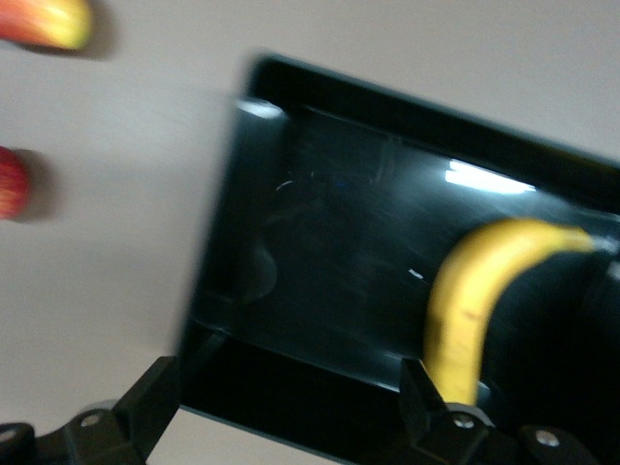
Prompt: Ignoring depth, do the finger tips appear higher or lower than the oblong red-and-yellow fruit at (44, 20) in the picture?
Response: lower

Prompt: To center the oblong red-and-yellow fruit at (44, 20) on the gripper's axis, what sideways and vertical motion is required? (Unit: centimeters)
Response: left 19.4 centimeters, up 21.5 centimeters

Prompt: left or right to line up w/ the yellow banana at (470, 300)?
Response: right

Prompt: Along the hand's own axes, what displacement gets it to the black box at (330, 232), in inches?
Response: right 1.0 inches, up 2.0 inches, forward 6.8 inches

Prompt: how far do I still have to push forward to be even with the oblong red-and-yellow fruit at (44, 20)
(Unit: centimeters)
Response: 13.8 centimeters

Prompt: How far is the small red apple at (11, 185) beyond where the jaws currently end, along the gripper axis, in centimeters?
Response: 16.6 centimeters

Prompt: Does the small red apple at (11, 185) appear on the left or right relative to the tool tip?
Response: left

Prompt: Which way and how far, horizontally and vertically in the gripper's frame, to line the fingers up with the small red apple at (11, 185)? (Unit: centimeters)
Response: left 25.2 centimeters, up 9.2 centimeters

